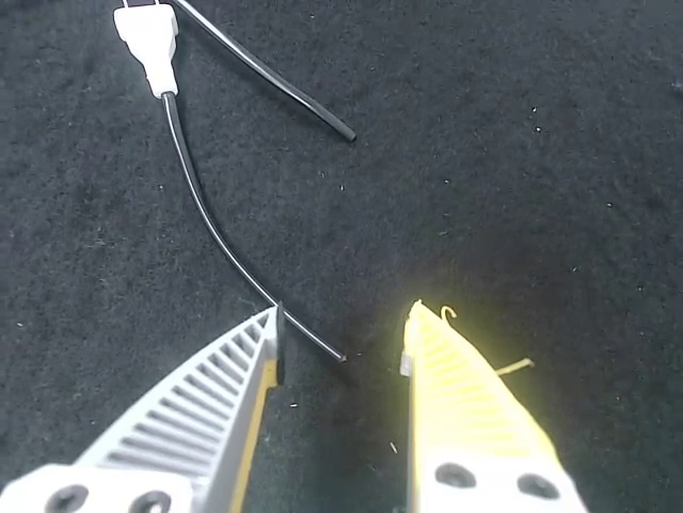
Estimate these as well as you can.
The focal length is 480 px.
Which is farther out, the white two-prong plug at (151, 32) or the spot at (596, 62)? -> The spot at (596, 62) is further.
